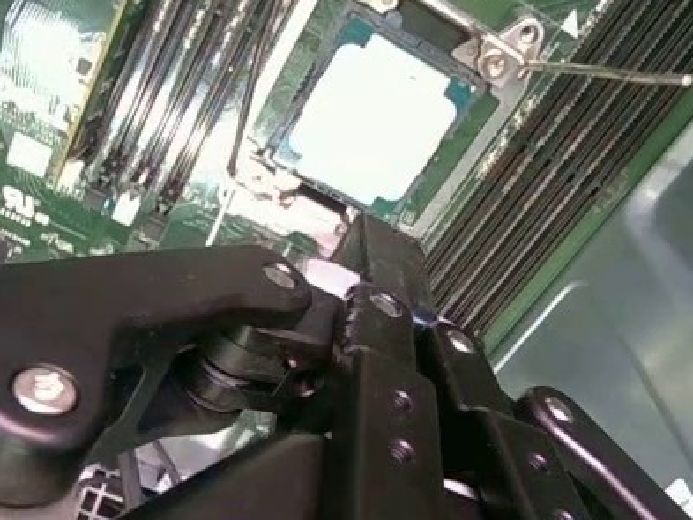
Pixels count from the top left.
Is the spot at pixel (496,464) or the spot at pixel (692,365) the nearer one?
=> spot at pixel (496,464)
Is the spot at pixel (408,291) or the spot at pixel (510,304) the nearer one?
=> spot at pixel (408,291)
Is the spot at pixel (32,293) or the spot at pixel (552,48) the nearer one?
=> spot at pixel (32,293)
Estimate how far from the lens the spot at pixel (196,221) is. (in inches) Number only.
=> 9.9
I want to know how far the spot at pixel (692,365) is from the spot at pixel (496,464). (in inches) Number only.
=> 4.6
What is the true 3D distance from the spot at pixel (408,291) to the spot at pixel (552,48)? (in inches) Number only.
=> 4.7
